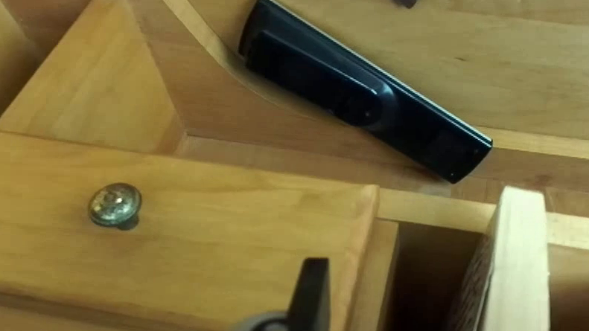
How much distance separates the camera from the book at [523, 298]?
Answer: 19.6 cm
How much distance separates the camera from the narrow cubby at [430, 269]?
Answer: 29.0 cm
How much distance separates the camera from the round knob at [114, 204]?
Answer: 22.5 cm
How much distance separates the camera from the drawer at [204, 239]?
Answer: 23.4 cm
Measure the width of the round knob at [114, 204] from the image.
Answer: 2.0 cm
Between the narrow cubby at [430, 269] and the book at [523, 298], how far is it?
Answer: 9.7 cm
